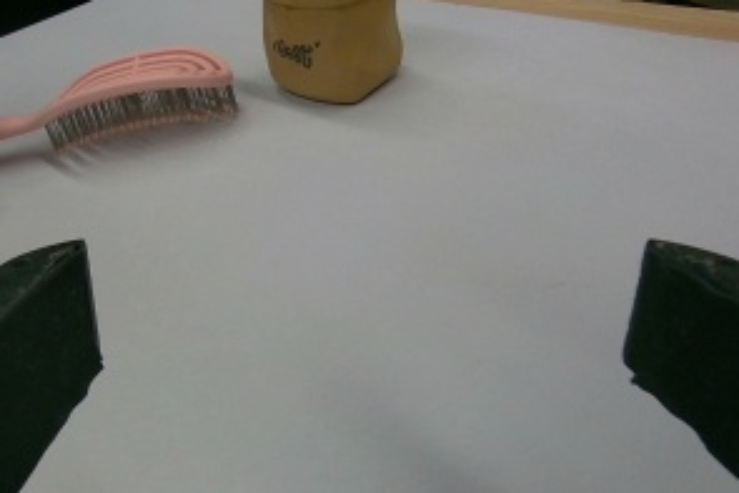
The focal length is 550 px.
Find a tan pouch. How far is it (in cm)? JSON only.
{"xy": [331, 26], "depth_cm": 28.9}
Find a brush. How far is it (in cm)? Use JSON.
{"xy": [156, 88], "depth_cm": 32.2}
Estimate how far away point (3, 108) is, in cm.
40.8
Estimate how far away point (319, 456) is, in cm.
15.9
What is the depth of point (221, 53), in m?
0.420
